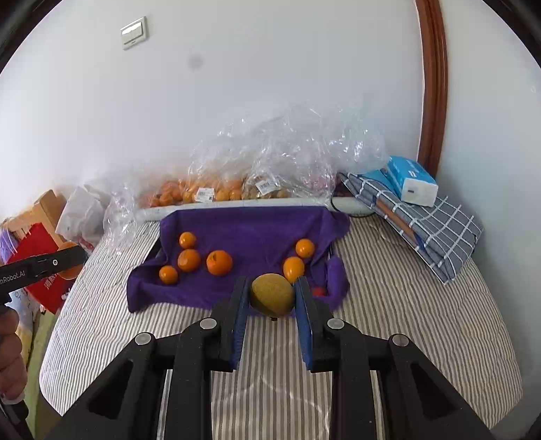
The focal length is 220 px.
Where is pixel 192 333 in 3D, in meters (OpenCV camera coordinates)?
(-0.029, 0.041, 0.068)

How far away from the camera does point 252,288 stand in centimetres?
10.9

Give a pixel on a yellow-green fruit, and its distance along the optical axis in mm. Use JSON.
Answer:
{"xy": [272, 295], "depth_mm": 104}

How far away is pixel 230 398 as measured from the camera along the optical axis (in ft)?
0.62

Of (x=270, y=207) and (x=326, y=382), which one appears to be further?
(x=270, y=207)

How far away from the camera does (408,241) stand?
33.0cm

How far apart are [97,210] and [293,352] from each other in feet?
2.34

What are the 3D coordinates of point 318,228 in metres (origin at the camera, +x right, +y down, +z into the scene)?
(0.087, 0.016, 0.385)

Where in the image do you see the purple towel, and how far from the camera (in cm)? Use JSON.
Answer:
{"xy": [261, 230], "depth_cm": 41.6}

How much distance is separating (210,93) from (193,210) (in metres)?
0.30

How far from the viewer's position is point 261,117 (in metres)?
0.51

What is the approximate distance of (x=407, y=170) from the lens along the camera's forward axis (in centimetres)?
39.4

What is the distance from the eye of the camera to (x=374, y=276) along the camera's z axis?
1.020 feet

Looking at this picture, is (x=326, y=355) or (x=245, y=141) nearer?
(x=326, y=355)

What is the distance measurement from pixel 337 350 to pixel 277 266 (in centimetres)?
28.0

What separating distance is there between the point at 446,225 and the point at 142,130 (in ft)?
2.67

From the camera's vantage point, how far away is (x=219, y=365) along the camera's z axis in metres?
0.06

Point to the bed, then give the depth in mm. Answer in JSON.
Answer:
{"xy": [408, 304], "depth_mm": 259}

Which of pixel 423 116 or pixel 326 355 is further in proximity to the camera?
pixel 423 116

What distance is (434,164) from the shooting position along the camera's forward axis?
1.635 ft
